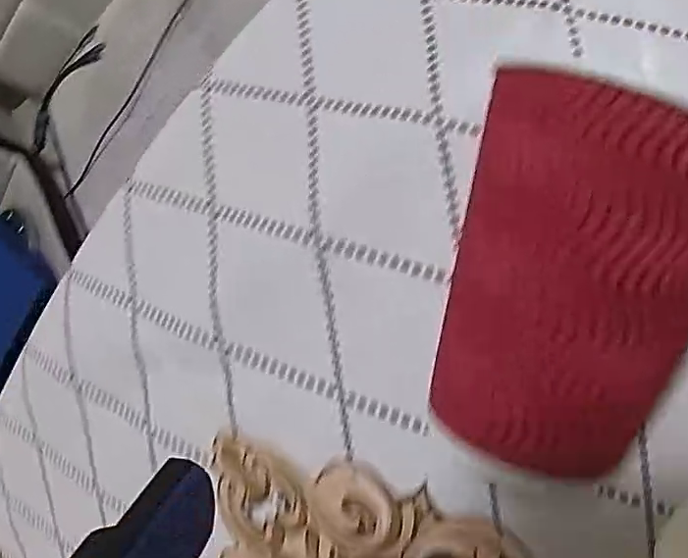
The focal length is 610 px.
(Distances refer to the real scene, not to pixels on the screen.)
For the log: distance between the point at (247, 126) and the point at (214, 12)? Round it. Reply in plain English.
Straight line: 53cm.
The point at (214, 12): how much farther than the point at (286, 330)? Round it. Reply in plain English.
It's 45cm deeper.
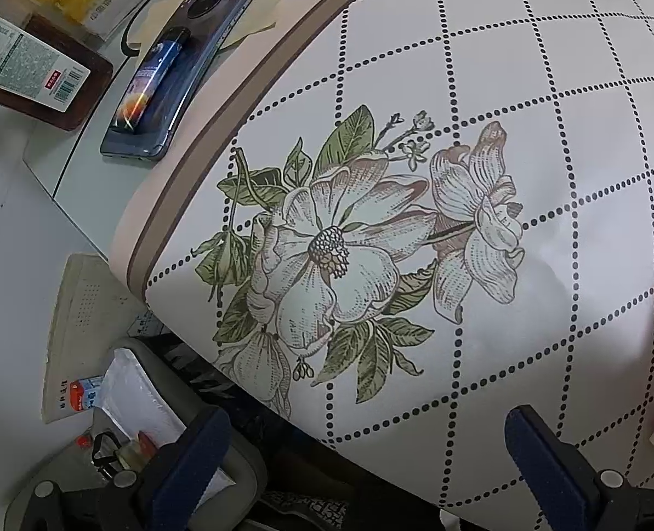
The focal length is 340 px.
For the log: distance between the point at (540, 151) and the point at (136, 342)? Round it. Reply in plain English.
Straight line: 67cm.
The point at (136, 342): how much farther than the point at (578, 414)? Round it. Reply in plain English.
It's 44cm deeper.
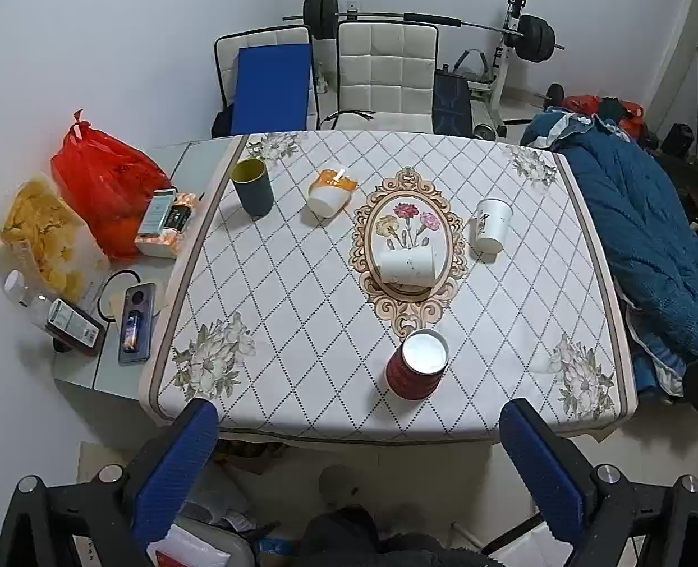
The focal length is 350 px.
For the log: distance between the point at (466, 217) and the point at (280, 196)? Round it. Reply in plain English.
Straight line: 40cm.
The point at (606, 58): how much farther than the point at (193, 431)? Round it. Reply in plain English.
It's 159cm deeper.
